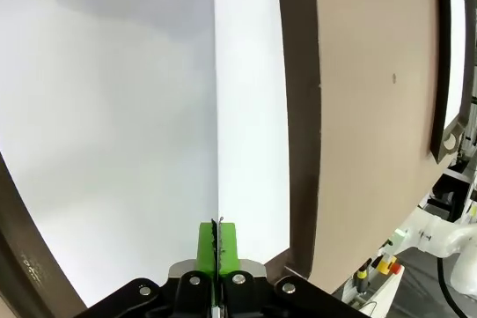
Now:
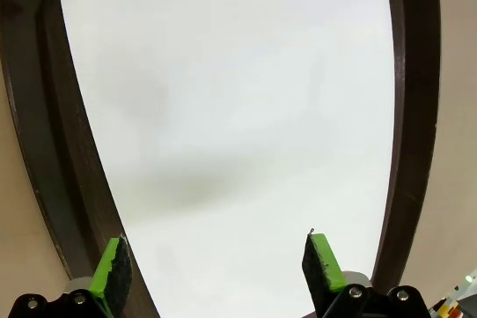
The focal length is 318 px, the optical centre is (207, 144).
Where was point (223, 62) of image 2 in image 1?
[89, 48]
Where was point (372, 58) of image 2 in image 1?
[243, 28]
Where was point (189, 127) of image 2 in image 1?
[65, 113]
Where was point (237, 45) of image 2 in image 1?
[101, 31]
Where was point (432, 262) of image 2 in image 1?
[350, 220]
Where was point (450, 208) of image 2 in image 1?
[357, 165]
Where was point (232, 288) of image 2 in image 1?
[140, 265]
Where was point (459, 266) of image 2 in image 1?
[383, 221]
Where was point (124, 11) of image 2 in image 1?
out of view
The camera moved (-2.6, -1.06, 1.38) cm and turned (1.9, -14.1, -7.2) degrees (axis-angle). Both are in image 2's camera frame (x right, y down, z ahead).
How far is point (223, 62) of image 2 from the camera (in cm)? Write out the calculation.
Match in image 1: (89, 48)
Lens distortion: too large to triangulate
Depth ≈ 17.1 cm
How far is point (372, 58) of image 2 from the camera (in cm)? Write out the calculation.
Match in image 1: (243, 28)
Lens distortion: too large to triangulate
Depth ≈ 19.9 cm
